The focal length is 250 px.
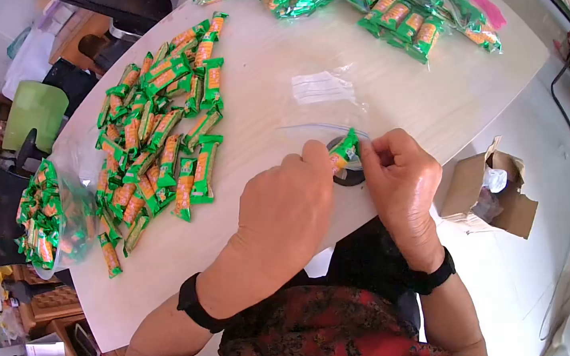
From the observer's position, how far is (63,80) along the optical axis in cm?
99.4

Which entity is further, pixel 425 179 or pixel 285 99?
pixel 285 99

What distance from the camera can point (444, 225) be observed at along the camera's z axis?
0.823m

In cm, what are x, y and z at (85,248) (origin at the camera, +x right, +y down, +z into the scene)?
(-36.7, 12.6, 32.6)

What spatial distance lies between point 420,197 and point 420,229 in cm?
3.8

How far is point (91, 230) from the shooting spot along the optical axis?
0.331 metres

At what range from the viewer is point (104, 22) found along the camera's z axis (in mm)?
633

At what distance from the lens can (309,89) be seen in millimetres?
279

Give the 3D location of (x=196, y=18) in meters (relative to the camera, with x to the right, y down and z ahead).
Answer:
(-0.178, -0.343, 0.414)

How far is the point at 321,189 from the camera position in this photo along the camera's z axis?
0.603 feet

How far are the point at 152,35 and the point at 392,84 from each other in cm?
51.6

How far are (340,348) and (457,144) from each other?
0.926ft

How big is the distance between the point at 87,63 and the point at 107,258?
111.7cm

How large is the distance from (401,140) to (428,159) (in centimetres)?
3.2

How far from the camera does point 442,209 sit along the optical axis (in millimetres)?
841

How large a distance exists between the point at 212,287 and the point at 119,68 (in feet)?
1.804

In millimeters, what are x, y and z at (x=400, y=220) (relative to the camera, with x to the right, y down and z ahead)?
(116, 41, 223)

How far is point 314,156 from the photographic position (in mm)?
202

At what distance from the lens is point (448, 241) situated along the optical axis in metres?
0.815
